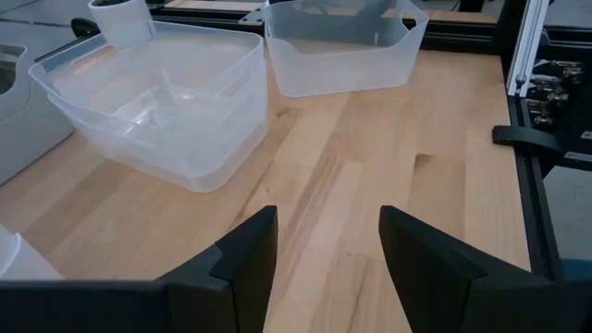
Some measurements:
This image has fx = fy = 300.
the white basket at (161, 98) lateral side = Left.
